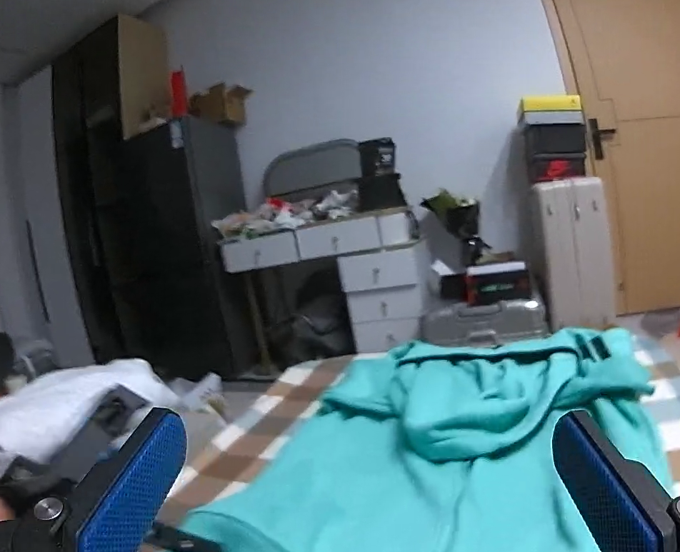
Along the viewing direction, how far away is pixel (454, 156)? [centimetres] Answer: About 202.0 centimetres.
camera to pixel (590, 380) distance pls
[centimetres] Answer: About 48.6 centimetres.
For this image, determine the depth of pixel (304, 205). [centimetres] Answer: About 207.5 centimetres.
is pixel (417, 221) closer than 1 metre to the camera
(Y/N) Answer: N.
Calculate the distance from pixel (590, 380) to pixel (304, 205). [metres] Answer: About 1.726 metres.
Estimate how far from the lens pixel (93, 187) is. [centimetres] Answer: About 230.6 centimetres.
